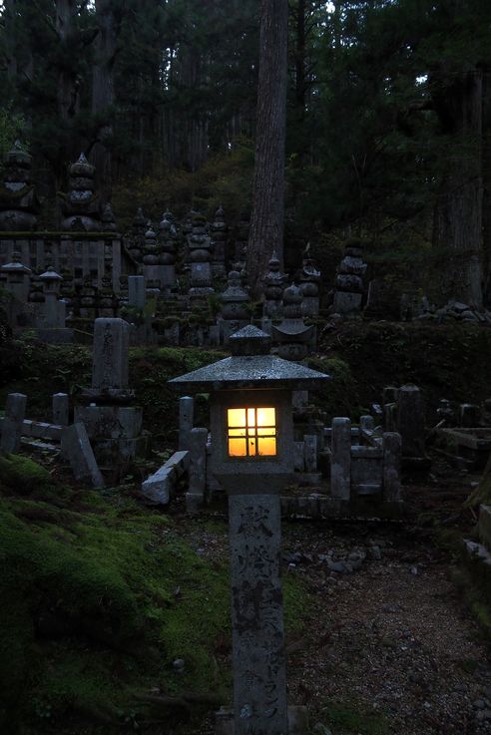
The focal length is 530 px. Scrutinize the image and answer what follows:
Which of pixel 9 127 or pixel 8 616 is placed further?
pixel 9 127

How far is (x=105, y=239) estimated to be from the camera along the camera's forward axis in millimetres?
16406

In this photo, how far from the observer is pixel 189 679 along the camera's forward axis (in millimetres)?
3711

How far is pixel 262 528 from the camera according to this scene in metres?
3.33

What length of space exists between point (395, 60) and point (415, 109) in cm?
159

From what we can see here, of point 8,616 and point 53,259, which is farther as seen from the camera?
point 53,259

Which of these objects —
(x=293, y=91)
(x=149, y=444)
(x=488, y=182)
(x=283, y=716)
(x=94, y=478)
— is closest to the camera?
(x=283, y=716)

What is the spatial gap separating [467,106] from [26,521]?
16449mm

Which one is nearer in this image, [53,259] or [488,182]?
[488,182]

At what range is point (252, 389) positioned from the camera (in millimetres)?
3279

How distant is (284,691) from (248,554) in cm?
86

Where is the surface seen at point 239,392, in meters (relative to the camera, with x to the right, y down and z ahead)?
(-0.04, 0.16, 3.32)

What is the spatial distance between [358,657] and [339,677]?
31 centimetres

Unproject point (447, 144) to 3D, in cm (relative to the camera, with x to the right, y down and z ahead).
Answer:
(436, -482, 1141)

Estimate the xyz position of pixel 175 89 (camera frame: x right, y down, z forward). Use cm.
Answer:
(-456, -1804, 3431)

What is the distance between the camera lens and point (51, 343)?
1201 cm

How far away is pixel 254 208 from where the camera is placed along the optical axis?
57.7ft

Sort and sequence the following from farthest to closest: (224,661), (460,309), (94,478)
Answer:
(460,309) > (94,478) > (224,661)

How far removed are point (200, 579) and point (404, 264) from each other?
12161mm

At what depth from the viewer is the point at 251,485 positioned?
10.9 ft

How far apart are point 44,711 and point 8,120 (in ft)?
77.1

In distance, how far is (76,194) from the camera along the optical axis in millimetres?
16734

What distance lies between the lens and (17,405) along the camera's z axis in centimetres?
774
